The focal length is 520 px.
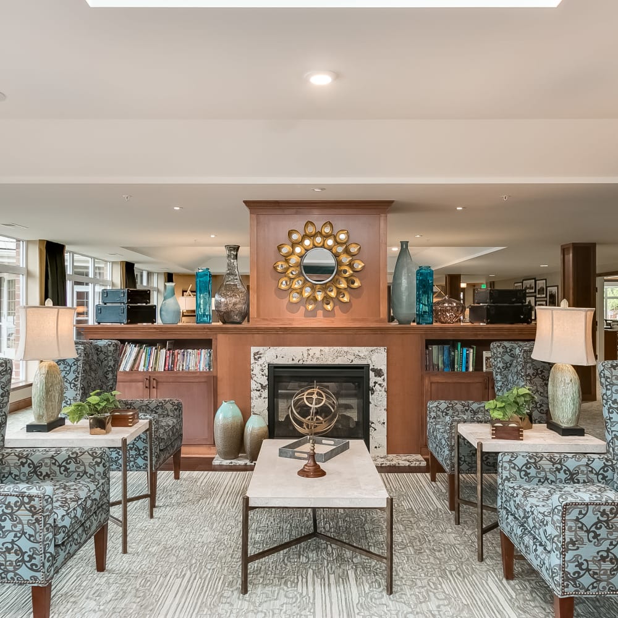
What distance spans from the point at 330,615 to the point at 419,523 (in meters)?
1.16

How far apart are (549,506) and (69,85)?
10.4 feet

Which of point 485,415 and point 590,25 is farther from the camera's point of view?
point 485,415

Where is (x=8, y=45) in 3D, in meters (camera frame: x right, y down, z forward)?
(-1.37, -1.20, 2.37)

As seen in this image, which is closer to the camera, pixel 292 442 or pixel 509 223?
pixel 292 442

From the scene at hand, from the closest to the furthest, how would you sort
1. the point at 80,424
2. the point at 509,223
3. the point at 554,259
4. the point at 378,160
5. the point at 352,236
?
the point at 80,424
the point at 378,160
the point at 352,236
the point at 509,223
the point at 554,259

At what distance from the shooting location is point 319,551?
284 cm

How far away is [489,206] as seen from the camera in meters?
4.81

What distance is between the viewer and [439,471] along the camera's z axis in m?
4.25

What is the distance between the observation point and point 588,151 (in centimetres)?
361

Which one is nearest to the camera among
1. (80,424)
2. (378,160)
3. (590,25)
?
(590,25)

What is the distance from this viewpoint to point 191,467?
14.4ft

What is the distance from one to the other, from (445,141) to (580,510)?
2493mm

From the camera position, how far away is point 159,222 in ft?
19.2

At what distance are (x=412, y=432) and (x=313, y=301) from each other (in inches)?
58.0

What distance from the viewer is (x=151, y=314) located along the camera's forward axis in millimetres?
4980

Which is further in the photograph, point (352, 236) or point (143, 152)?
point (352, 236)

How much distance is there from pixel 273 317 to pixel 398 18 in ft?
9.67

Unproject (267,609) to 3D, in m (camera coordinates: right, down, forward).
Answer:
(-0.18, 1.33, 2.30)

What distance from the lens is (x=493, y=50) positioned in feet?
8.00

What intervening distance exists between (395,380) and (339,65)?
9.28 feet

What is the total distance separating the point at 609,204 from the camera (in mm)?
4668

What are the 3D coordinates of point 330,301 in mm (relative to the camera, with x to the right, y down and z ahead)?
(199, -64, 4699)
